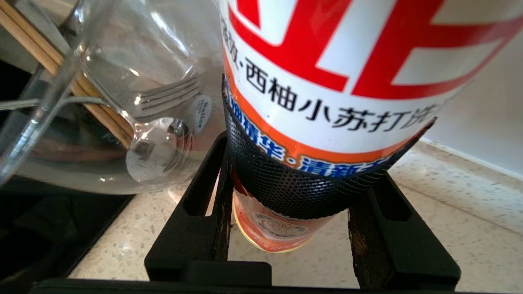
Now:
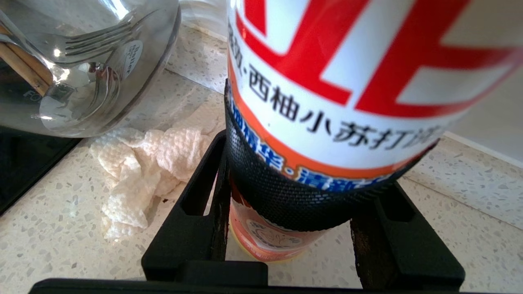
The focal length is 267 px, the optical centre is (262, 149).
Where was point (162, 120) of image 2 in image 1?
hidden
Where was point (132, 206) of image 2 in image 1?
hidden
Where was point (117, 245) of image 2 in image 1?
hidden
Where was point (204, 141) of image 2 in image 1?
hidden
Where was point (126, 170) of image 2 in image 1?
hidden
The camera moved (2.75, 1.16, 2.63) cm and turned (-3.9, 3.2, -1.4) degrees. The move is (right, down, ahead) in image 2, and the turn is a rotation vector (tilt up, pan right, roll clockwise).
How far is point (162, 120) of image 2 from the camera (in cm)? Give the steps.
In image 1: hidden, so can't triangulate
Depth by eye ≈ 19.8 cm
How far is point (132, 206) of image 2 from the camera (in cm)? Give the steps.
In image 1: hidden, so can't triangulate
Depth by eye ≈ 16.2 cm
